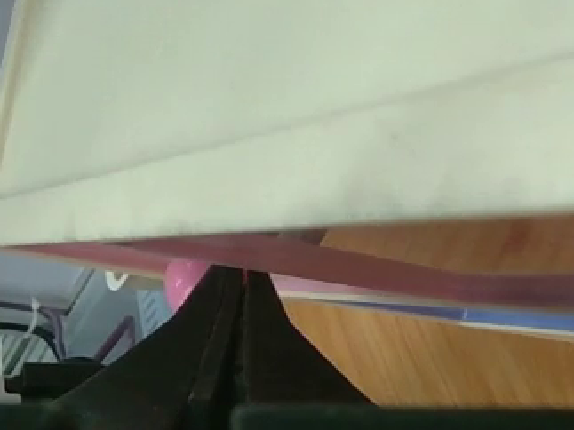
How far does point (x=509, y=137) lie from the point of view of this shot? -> It's about 5.7cm away.
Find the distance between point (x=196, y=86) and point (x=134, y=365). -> roughly 3.8cm
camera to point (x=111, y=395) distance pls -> Estimated at 7.8cm.
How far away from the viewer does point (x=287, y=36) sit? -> The camera is 9.1cm from point (x=287, y=36).
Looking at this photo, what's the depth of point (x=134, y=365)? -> About 9.0cm.
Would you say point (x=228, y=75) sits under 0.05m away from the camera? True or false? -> False.
